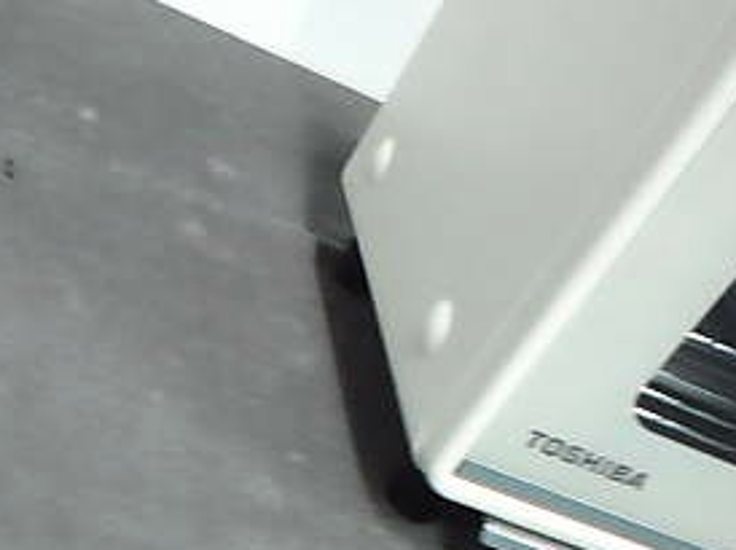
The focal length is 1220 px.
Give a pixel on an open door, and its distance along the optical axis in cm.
no open door in view
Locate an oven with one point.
(589, 175)
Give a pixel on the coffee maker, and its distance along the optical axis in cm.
not found
